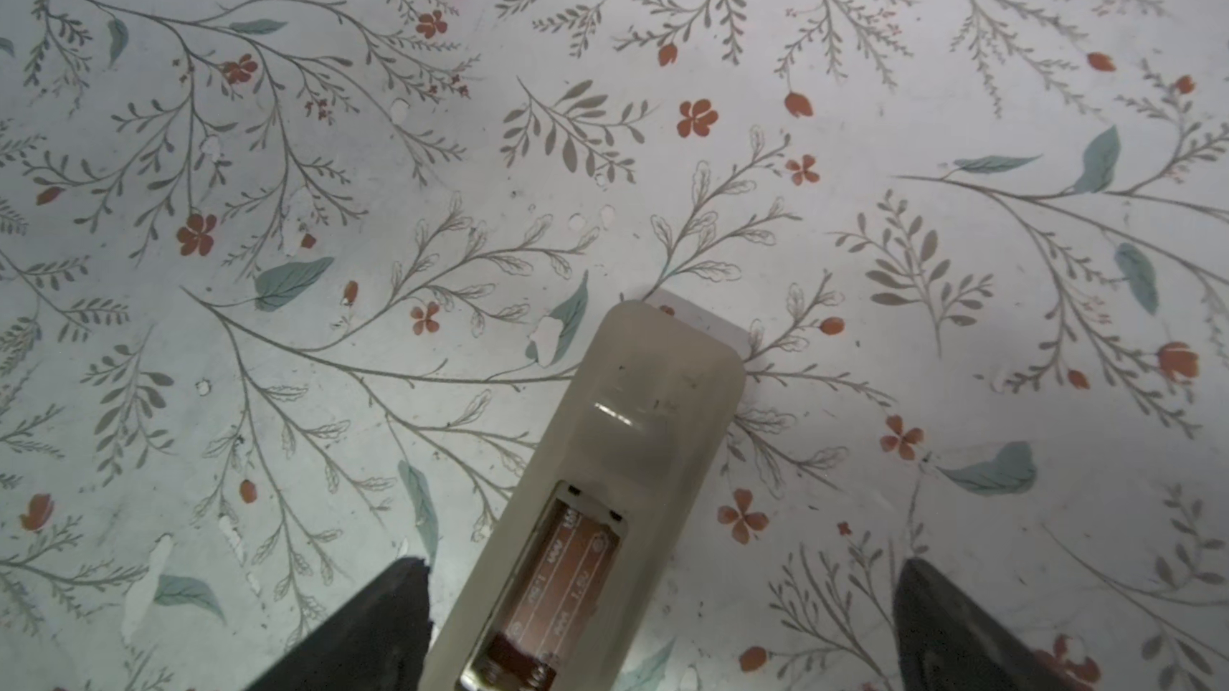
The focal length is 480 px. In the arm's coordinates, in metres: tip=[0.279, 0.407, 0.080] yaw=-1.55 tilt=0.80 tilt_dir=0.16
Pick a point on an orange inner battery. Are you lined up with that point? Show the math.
Orange inner battery: pixel (568, 587)
Spot straight below the gripper: (684, 550)
Offset right in the picture ≈ -0.031 m
Offset up in the picture ≈ -0.007 m
Picture right, in the arm's axes = (cos(yaw), sin(yaw)) = (cos(-1.55), sin(-1.55)) = (0.021, -1.000)
Picture up, in the arm's axes = (-sin(yaw), cos(yaw)) = (1.000, 0.021)
Move = offset right · picture right + offset up · picture up = -0.031 · (0.021, -1.000) + (-0.007) · (1.000, 0.021) = (-0.008, 0.031) m
New position = tip + move = (0.279, 0.407) + (-0.008, 0.031) = (0.271, 0.438) m
Distance to move = √((-0.008)² + 0.031²) = 0.032 m
Lined up (within 0.02 m)? 0.032 ≥ 0.02, so no
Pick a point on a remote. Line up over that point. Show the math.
Remote: pixel (613, 490)
Spot straight below the gripper: (684, 550)
Offset right in the picture ≈ -0.019 m
Offset up in the picture ≈ 0.017 m
Picture right, in the arm's axes = (cos(yaw), sin(yaw)) = (cos(-1.55), sin(-1.55)) = (0.021, -1.000)
Picture up, in the arm's axes = (-sin(yaw), cos(yaw)) = (1.000, 0.021)
Move = offset right · picture right + offset up · picture up = -0.019 · (0.021, -1.000) + 0.017 · (1.000, 0.021) = (0.017, 0.019) m
New position = tip + move = (0.279, 0.407) + (0.017, 0.019) = (0.296, 0.426) m
Distance to move = √(0.017² + 0.019²) = 0.025 m
Lined up to begin with (within 0.02 m)? 0.025 ≥ 0.02, so no
